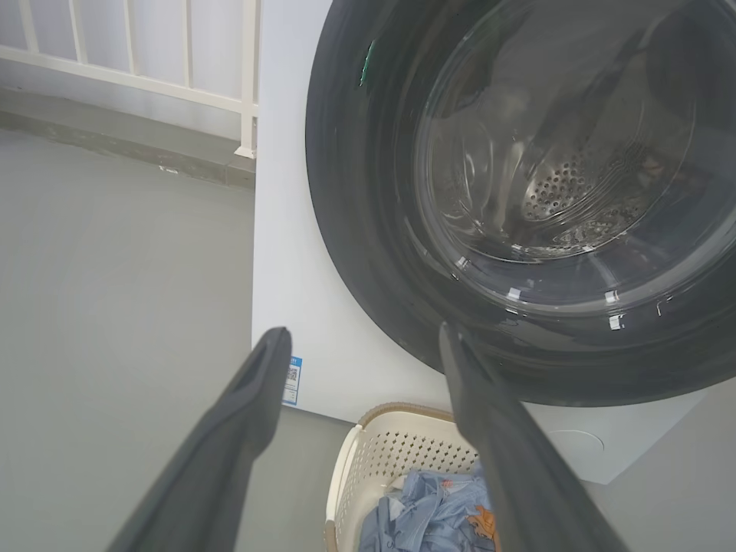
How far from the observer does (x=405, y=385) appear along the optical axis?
513 millimetres

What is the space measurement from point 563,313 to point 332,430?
0.375 meters

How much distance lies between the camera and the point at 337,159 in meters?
0.325

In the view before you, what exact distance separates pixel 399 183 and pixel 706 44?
0.265 m

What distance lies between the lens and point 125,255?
82.4 centimetres

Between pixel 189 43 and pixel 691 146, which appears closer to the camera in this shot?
pixel 691 146

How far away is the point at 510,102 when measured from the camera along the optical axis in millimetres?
332

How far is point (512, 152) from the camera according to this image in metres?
0.361

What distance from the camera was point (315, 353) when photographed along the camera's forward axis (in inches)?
19.80

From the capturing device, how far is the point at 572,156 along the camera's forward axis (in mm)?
355

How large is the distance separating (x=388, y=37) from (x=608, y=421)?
527 millimetres

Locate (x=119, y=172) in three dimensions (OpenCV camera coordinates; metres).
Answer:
(-0.746, -0.310, 1.127)

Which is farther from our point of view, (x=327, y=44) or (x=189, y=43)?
(x=189, y=43)

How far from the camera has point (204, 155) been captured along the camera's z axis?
3.888ft

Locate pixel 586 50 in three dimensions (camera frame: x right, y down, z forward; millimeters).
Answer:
(177, -183, 295)

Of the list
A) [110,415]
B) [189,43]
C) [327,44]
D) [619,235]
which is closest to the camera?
[327,44]

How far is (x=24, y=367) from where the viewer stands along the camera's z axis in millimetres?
568

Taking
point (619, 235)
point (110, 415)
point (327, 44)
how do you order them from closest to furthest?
point (327, 44), point (619, 235), point (110, 415)

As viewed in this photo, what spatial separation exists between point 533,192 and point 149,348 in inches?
24.80

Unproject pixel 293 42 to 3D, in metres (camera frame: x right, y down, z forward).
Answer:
(-0.061, -0.191, 0.303)

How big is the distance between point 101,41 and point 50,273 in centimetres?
79.0

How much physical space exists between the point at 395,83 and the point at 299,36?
87 millimetres

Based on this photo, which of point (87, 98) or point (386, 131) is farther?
point (87, 98)
